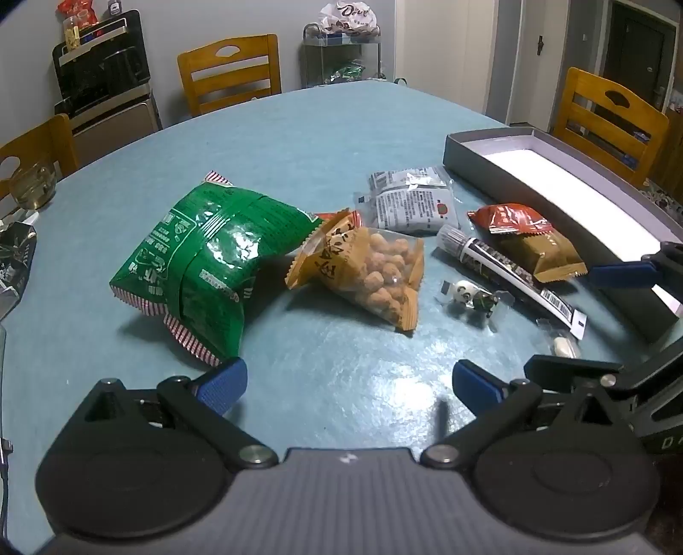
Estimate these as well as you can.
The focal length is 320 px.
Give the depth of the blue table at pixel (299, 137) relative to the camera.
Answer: 415 mm.
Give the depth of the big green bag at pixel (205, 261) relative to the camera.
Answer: 156 mm.
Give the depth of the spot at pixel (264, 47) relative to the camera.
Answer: 1002 mm.
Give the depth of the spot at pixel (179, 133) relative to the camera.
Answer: 478 mm.
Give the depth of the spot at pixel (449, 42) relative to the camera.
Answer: 1639 mm.
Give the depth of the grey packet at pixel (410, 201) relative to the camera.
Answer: 250 mm.
